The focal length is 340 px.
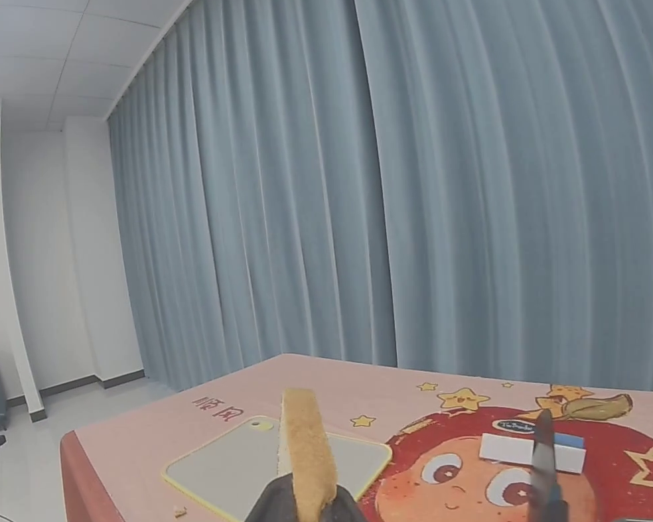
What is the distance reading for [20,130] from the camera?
9.476 feet

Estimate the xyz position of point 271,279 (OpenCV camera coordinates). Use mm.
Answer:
(-272, 90, 1704)

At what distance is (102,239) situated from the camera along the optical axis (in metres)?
3.183

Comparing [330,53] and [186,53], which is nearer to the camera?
[330,53]

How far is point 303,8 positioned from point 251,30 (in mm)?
403

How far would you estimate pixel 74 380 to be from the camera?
297.8cm

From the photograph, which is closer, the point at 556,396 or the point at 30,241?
the point at 556,396

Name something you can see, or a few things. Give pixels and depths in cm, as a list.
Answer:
- bread (309,446): 9.0 cm

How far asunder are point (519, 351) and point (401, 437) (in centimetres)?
73.7

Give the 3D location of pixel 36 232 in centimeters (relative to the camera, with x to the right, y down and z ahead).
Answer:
(-298.0, -38.4, 289.9)

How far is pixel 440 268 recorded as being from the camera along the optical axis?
114.3 centimetres

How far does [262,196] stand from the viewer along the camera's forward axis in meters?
1.667

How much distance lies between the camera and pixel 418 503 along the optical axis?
0.945ft

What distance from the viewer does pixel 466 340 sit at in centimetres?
108.6

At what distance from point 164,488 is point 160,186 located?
2539mm

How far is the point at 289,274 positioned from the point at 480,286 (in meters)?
0.894

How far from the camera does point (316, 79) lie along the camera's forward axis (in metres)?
1.377

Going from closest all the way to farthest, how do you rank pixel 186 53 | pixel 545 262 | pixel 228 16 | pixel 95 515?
pixel 95 515 < pixel 545 262 < pixel 228 16 < pixel 186 53
